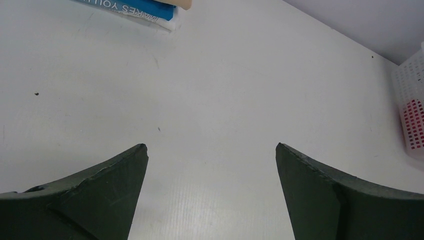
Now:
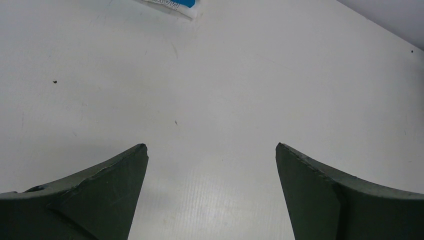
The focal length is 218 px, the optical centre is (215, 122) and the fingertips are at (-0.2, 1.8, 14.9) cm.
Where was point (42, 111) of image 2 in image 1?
[24, 123]
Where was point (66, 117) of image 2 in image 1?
[49, 128]
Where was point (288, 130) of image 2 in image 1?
[269, 133]
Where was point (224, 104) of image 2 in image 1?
[205, 111]
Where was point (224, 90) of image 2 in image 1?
[205, 97]
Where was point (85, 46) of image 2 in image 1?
[67, 58]
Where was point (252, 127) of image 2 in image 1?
[235, 131]
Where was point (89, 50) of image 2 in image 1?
[70, 62]
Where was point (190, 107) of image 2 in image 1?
[172, 114]
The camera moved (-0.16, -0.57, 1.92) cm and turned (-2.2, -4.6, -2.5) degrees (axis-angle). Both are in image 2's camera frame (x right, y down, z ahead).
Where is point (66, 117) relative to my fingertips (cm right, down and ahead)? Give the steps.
Match in image 1: (49, 128)
Lens distortion: small
Without the rotation = (49, 128) rotated by (2.2, 4.6, 2.5) degrees = (75, 113)
Disparity in x = 75 - 66 = 9 px, too small to triangulate
Depth by eye ≈ 27.3 cm
Right of the camera ≈ -18.9 cm
Down from the camera ≈ -0.6 cm
From the fingertips = (right, down, depth) - fingertips = (-18.9, -0.6, 27.3) - (-0.2, 1.8, 14.9) = (-18.7, -2.4, 12.4) cm
Between the fingers? no
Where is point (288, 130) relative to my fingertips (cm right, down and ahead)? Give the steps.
Match in image 1: (269, 133)
Lens distortion: small
Without the rotation = (269, 133) rotated by (2.2, 4.6, 2.5) degrees = (288, 128)
Disparity in y = 128 - 130 = -2 px, too small to triangulate
Depth by eye ≈ 38.4 cm
Right of the camera = (x - centre x) · depth / focal length = (288 - 215) · 38.4 / 218 = 12.9 cm
Down from the camera = (y - centre y) · depth / focal length = (130 - 122) · 38.4 / 218 = 1.4 cm
From the fingertips = (right, down, depth) - fingertips = (12.9, 1.4, 38.4) - (-0.2, 1.8, 14.9) = (13.1, -0.4, 23.5) cm
Between the fingers? no
